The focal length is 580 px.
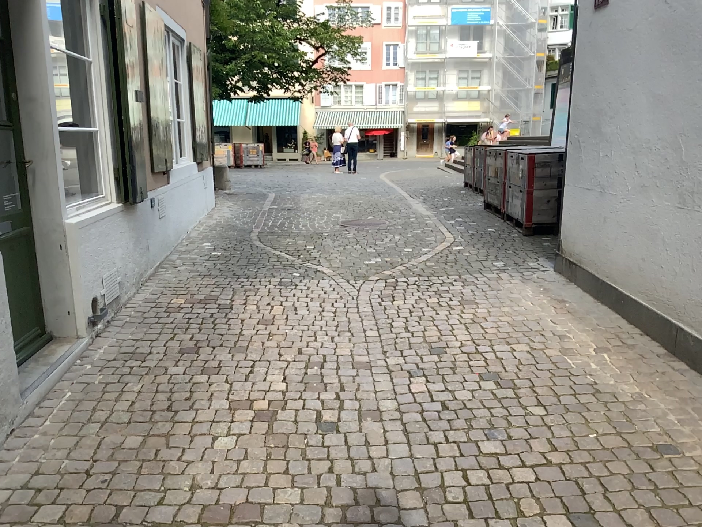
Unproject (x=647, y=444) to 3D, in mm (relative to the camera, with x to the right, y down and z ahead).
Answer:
(1291, 772, 2490)

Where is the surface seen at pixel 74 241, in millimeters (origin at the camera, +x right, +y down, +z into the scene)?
(-1589, -130, 3416)

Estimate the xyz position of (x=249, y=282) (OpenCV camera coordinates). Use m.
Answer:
(-0.81, 0.16, 4.93)

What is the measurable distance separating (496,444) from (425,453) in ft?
1.04

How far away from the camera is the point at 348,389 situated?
309cm

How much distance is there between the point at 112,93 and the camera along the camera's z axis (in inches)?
165

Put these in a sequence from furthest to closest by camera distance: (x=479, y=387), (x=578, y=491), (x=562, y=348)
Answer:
(x=562, y=348), (x=479, y=387), (x=578, y=491)

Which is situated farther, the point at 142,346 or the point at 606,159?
the point at 606,159

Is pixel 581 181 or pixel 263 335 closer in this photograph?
pixel 263 335

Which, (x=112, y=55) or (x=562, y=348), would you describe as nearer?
(x=562, y=348)

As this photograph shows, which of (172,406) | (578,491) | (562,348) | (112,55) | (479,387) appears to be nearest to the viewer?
(578,491)

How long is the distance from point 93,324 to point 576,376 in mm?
2940

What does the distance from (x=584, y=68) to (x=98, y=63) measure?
3.63m

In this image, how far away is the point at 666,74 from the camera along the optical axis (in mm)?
3430

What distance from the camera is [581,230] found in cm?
458

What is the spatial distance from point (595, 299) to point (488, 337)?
113cm

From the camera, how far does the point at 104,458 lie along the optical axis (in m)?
2.42

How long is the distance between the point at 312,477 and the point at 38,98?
2565 millimetres

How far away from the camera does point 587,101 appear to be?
4496 mm

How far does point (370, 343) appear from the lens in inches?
146

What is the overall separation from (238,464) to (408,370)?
1.23 metres

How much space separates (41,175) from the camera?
3.34 m

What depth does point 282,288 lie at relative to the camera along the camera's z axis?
480 centimetres
